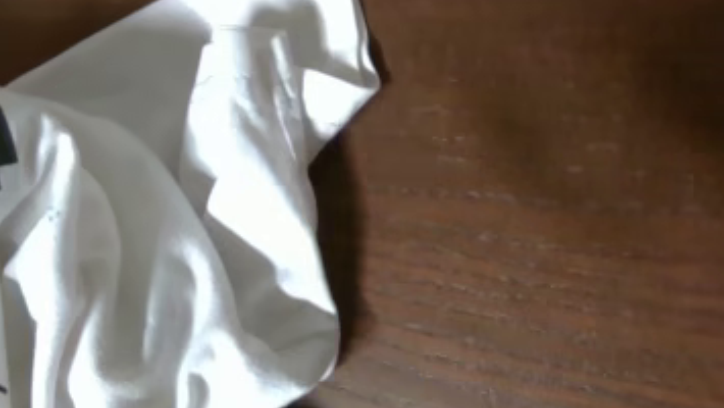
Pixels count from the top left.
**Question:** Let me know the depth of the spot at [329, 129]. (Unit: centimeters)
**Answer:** 20.9 cm

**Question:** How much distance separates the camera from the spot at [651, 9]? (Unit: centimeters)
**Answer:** 18.3 cm

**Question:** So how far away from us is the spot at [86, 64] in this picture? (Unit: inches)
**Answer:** 9.7 in

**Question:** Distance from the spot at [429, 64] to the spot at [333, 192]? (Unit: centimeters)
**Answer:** 4.8 cm

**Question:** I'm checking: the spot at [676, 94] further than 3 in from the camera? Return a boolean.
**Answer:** true

